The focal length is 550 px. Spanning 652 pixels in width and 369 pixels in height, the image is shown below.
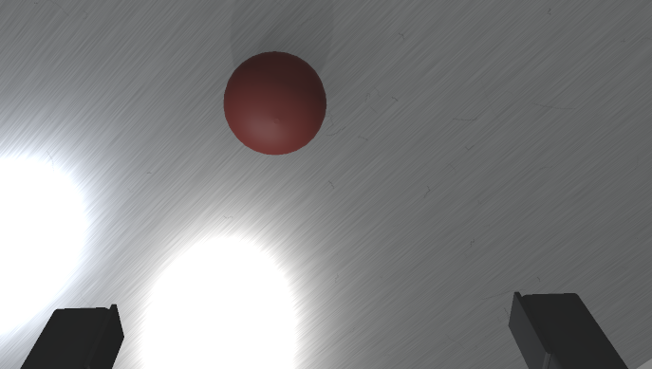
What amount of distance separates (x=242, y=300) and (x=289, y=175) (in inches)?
2.88

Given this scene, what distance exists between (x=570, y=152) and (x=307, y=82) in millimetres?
136

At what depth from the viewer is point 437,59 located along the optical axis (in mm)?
233

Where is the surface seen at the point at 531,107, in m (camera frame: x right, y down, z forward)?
(0.091, -0.034, 0.247)

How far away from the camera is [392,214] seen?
10.41 inches

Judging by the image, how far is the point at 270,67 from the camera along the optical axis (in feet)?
0.644

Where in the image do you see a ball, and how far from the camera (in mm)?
[274, 102], 193 mm

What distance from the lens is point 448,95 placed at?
9.47 inches

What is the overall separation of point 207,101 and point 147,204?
0.057 metres

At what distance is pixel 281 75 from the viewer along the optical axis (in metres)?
0.195

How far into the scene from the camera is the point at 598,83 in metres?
0.245

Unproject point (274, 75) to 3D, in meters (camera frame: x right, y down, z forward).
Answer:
(-0.018, -0.039, 0.195)

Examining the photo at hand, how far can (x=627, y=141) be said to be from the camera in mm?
260

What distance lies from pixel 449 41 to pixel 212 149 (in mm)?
111

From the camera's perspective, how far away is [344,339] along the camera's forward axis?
295 mm
